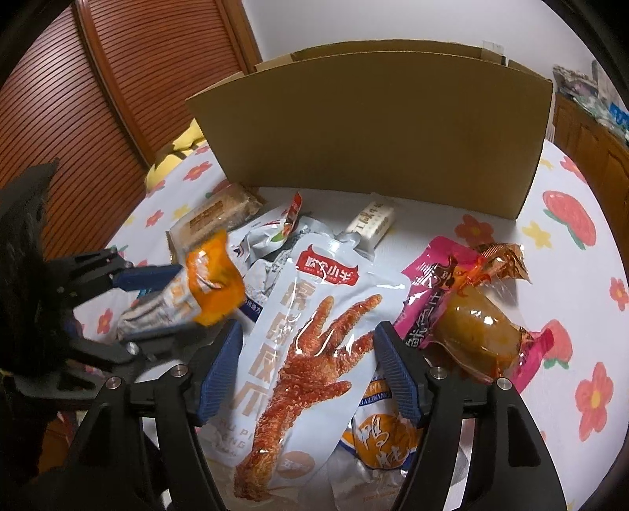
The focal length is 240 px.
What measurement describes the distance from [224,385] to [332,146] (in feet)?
0.576

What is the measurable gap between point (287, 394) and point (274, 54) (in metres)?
2.421

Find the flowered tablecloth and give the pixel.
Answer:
(569,283)

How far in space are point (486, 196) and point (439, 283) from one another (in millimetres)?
91

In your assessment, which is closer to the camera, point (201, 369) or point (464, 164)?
point (201, 369)

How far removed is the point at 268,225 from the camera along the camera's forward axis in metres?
0.178

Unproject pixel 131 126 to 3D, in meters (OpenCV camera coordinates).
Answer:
(-0.623, -0.471, 0.581)

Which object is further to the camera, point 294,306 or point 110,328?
point 110,328

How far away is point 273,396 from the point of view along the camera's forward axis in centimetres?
10.2

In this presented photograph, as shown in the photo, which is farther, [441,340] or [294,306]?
[294,306]

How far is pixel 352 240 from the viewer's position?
0.157 m

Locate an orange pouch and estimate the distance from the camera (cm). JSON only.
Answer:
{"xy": [381, 440], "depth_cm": 8.6}

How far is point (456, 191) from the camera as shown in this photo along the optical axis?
0.158 meters

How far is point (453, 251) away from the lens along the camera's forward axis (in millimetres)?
141

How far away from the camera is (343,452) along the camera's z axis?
0.309ft

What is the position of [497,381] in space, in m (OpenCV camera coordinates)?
(0.069, 0.044, 0.060)

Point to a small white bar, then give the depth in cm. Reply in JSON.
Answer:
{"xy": [372, 224], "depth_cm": 16.3}

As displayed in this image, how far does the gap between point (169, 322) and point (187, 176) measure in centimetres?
30.9

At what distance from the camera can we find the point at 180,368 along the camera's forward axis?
0.074m

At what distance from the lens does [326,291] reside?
5.18 inches

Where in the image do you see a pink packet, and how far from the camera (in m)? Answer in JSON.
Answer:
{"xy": [428, 291], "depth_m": 0.133}
